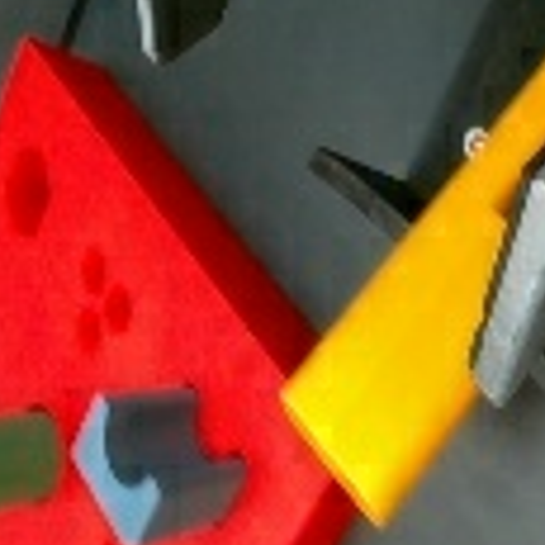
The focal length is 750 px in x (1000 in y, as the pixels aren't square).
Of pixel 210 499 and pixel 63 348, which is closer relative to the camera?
pixel 210 499

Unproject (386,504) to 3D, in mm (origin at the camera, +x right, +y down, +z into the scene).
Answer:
(31, 47, 198)

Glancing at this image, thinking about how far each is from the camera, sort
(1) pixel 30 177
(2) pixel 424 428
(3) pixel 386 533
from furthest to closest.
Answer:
(1) pixel 30 177 → (3) pixel 386 533 → (2) pixel 424 428

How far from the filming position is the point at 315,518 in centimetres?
27.6

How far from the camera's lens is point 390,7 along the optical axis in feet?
1.030

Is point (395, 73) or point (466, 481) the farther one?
point (395, 73)

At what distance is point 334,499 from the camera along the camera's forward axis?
0.282m

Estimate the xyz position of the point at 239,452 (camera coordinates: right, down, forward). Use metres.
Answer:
(-0.013, 0.053, 0.287)

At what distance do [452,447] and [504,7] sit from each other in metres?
0.128

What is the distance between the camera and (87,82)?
0.376 metres

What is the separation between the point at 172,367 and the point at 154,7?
6.34 inches

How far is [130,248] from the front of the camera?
0.323 meters

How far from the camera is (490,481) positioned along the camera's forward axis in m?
0.282

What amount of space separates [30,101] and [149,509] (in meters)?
0.186

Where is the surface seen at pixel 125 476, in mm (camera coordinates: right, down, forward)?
(-51, 54, 258)

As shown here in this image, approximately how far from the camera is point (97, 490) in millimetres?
259

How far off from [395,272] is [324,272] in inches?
4.22

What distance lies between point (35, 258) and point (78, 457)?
117 mm

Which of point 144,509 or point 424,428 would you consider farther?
point 144,509

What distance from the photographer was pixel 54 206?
1.156ft

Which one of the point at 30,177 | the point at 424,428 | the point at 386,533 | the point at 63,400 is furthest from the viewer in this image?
the point at 30,177

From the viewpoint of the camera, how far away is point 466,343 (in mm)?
208

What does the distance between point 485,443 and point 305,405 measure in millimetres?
106
